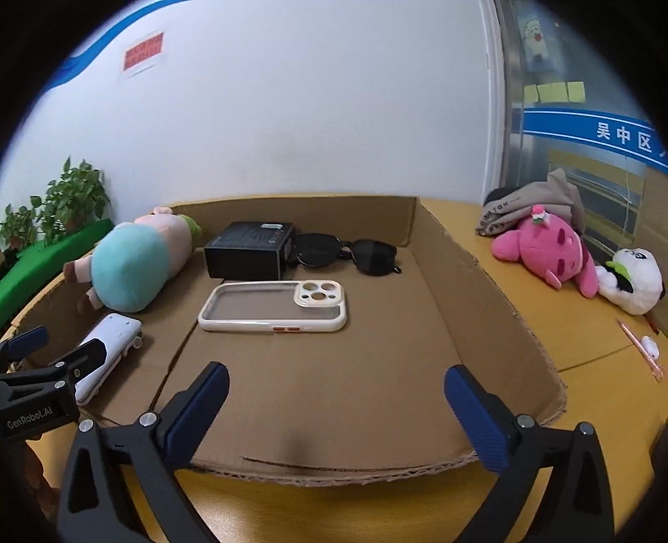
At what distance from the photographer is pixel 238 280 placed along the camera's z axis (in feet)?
1.034

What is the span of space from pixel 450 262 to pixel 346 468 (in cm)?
20.5

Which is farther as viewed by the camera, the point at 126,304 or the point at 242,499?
the point at 126,304

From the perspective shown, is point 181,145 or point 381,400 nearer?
point 381,400

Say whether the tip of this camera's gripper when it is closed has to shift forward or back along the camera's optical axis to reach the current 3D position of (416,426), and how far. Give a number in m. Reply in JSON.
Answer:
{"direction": "forward", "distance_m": 0.026}

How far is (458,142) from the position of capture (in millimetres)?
752

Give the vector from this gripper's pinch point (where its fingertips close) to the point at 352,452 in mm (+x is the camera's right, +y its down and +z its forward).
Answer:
(9, 68, 11)

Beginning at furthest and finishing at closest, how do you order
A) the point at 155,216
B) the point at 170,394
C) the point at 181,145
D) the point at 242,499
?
1. the point at 181,145
2. the point at 155,216
3. the point at 170,394
4. the point at 242,499

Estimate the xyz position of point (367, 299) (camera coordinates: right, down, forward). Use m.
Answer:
(0.034, 0.012, 0.282)

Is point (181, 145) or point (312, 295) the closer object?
point (312, 295)

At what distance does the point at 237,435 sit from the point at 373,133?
0.886m

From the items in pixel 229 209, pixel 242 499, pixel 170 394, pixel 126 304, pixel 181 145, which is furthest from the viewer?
pixel 181 145

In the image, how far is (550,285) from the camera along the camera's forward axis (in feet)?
1.059

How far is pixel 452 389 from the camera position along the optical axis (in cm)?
9.5

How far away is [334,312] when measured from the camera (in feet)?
0.845

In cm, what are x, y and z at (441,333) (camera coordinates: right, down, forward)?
(10.1, 4.4, 23.3)

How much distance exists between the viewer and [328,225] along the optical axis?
0.398m

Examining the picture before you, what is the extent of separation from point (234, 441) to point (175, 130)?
1.040m

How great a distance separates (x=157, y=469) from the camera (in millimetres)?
41

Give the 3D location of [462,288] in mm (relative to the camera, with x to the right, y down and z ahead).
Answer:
(113, 1, 213)

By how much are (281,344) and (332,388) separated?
6.5 cm

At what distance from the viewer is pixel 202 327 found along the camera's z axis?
0.230 meters

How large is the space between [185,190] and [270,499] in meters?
1.032

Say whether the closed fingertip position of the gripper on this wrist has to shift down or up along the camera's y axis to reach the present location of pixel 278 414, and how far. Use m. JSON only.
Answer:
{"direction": "down", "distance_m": 0.052}

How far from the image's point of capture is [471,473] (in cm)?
11.5

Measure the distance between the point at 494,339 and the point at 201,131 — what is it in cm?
101.6

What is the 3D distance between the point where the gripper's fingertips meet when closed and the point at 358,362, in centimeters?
8.3
